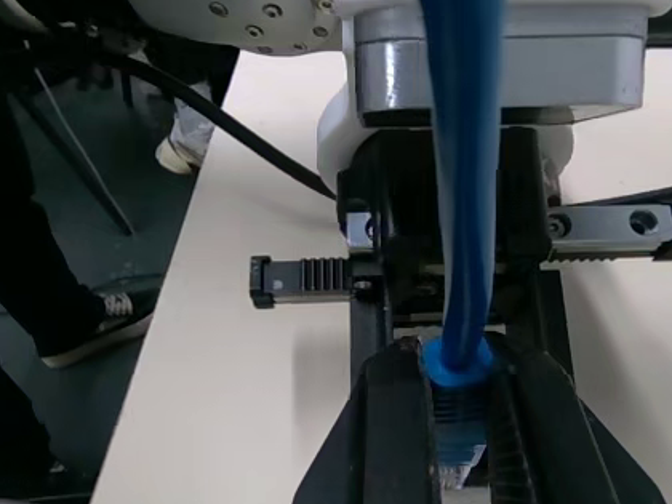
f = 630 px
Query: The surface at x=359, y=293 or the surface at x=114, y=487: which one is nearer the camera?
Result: the surface at x=359, y=293
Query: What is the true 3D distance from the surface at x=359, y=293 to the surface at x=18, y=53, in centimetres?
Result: 15.4 cm
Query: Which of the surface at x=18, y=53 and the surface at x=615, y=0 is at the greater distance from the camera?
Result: the surface at x=18, y=53
